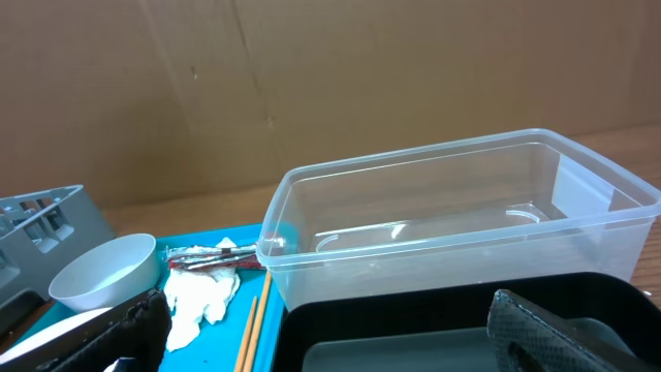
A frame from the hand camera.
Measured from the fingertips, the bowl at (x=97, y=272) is 45.0 cm away.
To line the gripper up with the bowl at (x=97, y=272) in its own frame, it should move 29.7 cm to the left and 20.8 cm down.
